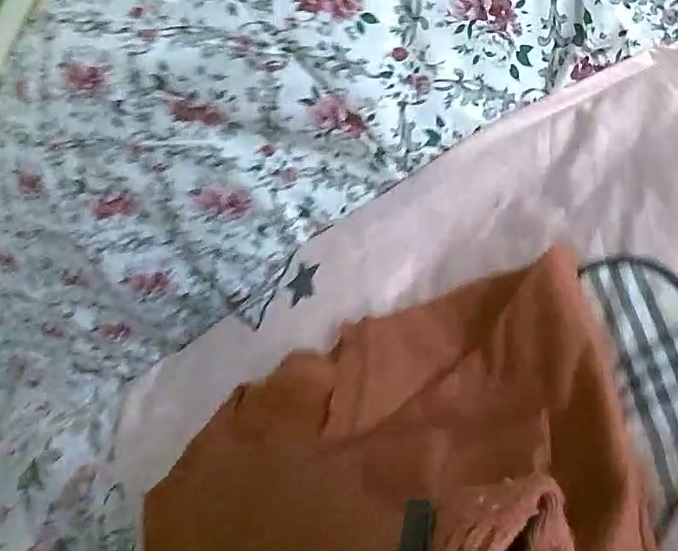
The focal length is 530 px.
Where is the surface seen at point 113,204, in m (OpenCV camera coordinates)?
(-0.226, -0.079, 0.507)

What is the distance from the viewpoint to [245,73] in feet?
1.320

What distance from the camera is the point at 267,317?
51.0 centimetres

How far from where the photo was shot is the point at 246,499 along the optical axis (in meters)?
0.366

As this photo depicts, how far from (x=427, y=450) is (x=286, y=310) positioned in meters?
0.230

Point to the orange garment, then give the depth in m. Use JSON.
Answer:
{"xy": [411, 395], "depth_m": 0.333}

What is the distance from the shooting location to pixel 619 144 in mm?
314

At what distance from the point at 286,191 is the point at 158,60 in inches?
6.63

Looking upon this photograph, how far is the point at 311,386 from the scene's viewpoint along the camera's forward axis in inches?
15.33

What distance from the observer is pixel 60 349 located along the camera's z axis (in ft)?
2.320

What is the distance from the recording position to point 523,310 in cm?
28.1

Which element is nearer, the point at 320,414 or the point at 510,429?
the point at 510,429

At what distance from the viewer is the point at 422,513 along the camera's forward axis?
0.102 metres

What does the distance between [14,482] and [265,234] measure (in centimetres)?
53.0

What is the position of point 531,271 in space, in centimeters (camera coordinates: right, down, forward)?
(10.5, -0.4, 28.4)

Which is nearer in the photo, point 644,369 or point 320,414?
point 644,369

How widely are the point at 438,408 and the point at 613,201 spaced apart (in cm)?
16.4

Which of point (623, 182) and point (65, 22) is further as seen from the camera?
point (65, 22)
